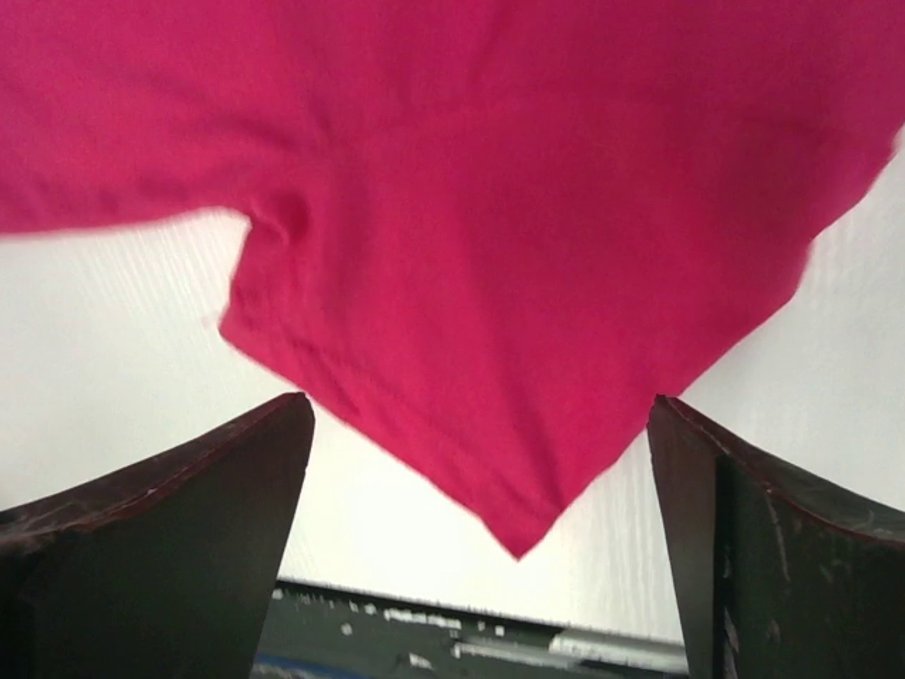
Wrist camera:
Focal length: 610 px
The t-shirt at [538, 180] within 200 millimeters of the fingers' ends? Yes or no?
yes
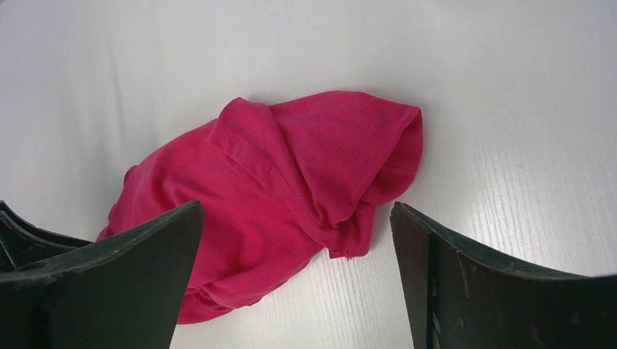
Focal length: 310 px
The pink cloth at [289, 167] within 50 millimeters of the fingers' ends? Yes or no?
no
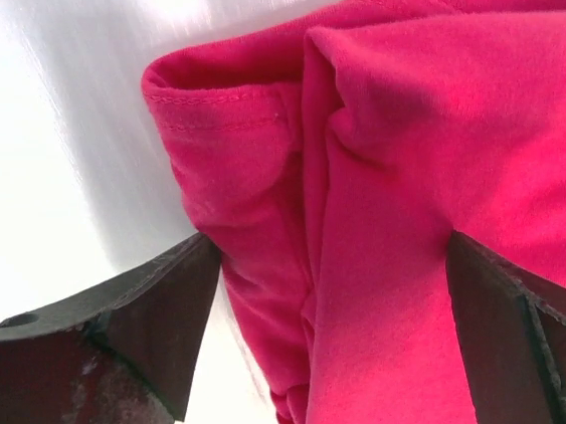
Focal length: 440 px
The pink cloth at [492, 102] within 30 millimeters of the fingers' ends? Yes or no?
no
